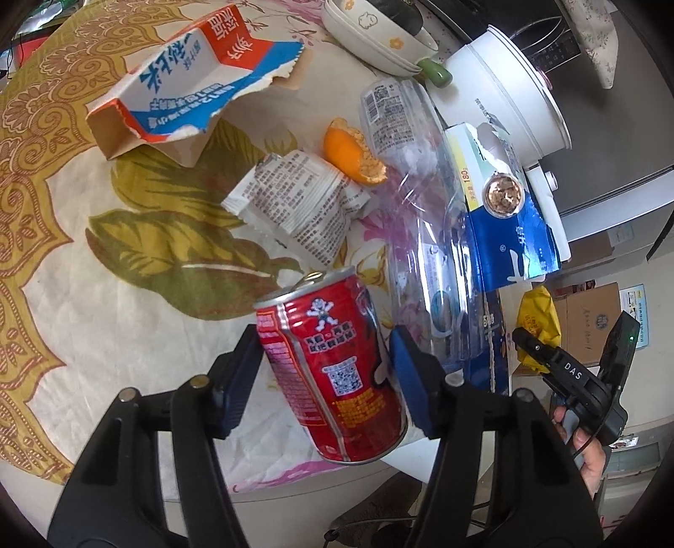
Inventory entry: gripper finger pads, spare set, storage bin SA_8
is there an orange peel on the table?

Yes, there's a piece of it.

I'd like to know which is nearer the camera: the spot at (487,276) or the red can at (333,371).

red can at (333,371)

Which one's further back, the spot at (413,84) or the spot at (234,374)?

spot at (413,84)

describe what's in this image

A black gripper is around a red drink can over a table with a leaf-patterned cloth, cluttered with empty packaging, a clear plastic bottle and a piece of orange peel.

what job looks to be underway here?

It looks like litter is being picked up off a messy table.

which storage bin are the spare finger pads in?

They're in bin SA_8.

